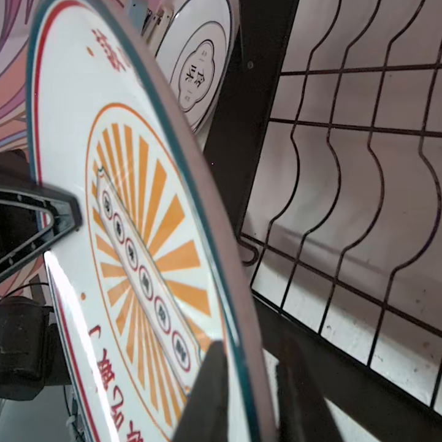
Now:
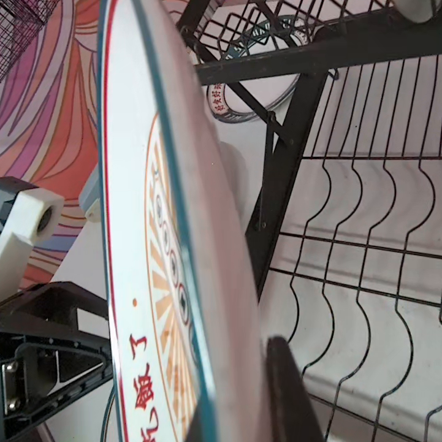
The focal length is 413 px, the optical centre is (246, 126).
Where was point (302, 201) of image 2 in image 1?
[305, 27]
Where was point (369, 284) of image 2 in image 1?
[385, 121]
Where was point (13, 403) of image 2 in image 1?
moved
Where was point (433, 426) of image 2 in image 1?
out of view
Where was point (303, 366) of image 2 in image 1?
[304, 233]
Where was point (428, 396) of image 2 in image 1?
out of view
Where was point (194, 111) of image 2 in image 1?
moved
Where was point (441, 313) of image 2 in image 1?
out of view
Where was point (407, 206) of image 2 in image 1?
out of view
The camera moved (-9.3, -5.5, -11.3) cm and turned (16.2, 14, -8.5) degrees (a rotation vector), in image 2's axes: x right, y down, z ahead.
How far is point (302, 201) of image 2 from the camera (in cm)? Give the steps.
Same point in image 1: (305, 27)
Lens distortion: small, but non-square pixels can throw off triangulation
Estimated depth ≈ 45.4 cm
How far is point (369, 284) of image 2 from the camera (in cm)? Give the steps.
Same point in image 1: (385, 121)
Lens distortion: small, but non-square pixels can throw off triangulation
Estimated depth ≈ 36.8 cm
